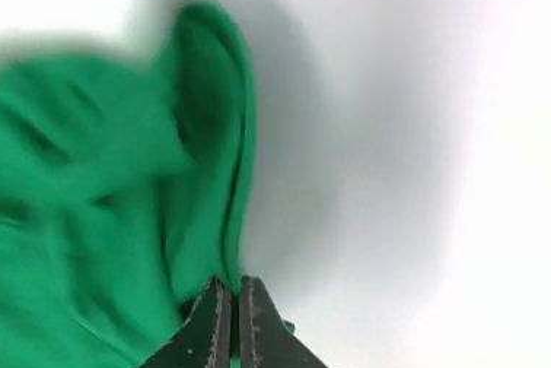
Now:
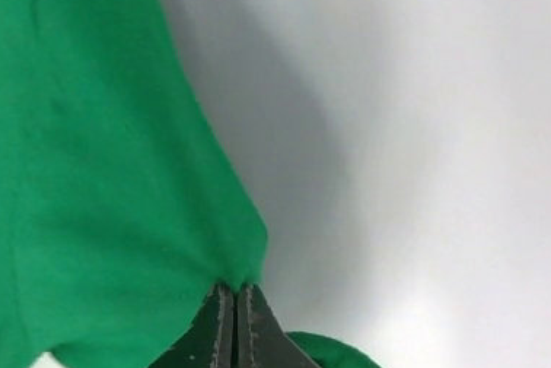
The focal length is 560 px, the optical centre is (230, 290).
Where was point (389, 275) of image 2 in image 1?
out of view
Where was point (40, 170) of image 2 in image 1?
[97, 298]
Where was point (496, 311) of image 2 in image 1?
out of view
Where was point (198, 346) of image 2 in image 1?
on the gripper
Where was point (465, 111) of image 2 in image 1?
out of view
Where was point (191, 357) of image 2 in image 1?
on the gripper
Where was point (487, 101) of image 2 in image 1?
out of view
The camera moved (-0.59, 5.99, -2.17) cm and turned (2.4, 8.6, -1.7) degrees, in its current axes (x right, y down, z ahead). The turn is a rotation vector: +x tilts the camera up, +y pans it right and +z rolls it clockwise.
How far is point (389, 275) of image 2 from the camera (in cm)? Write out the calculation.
In image 1: out of view, so can't triangulate
Estimated depth ≈ 23.7 cm
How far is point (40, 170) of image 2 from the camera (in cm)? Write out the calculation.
In image 1: (97, 298)
Lens distortion: small
With the camera's turn undone = (97, 298) rotated by (-2.4, -8.6, 1.7) degrees = (3, 317)
Disparity in y = 317 − 170 = 147 px
Pixels from centre = 317 − 290 = 27 px
Depth = (focal length × move down − pixels from centre × move ahead) ÷ disparity = (560 × 5.99 − 27 × (-2.17)) ÷ 147 = (3354.4 − (-58.59)) ÷ 147 = 3412.99 ÷ 147 = 23.2 cm
